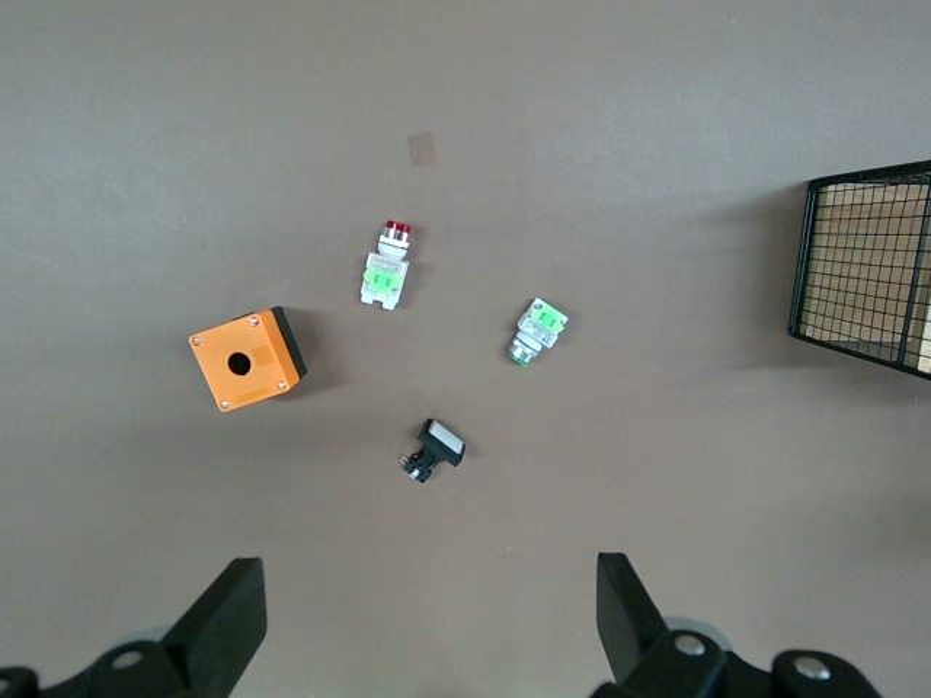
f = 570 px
Taking x to grow rightward, would the offset dx = x_centre - x_object for the orange box at (250, 359) be positive or negative?
A. positive
B. negative
A
Moving the orange box at (250, 359) the greatest distance sideways to touch a side border, which border, left or right, would it touch?
A. left
B. right
B
